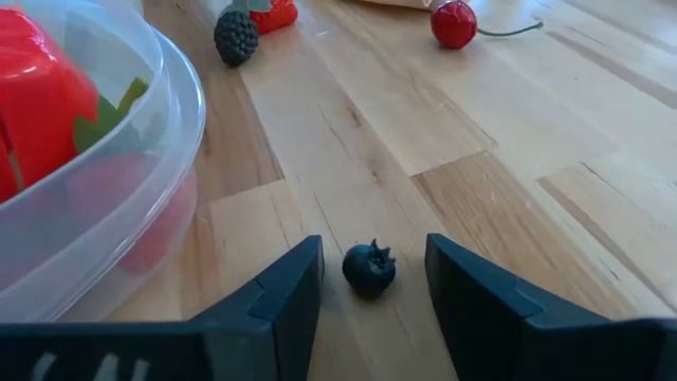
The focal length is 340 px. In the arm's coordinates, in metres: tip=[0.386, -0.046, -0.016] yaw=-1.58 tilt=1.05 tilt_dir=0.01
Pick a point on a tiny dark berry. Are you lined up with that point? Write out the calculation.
Tiny dark berry: at (369, 268)
Where the gripper would land if lowered straight down: (379, 250)
Gap right in the image ≈ -0.004 m
Gap up in the image ≈ -0.008 m
Image right, in the arm's axes = (cos(yaw), sin(yaw)) = (cos(-1.58), sin(-1.58)) = (-0.009, -1.000)
Image up, in the arm's axes = (-sin(yaw), cos(yaw)) = (1.000, -0.009)
Move = gap right · image right + gap up · image up = -0.004 · (-0.009, -1.000) + (-0.008) · (1.000, -0.009) = (-0.008, 0.004) m
Goal = tip + move = (0.386, -0.046) + (-0.008, 0.004) = (0.378, -0.042) m
Length of the move = √((-0.008)² + 0.004²) = 0.009 m
Lined up (within 0.02 m)? 0.009 < 0.02, so yes
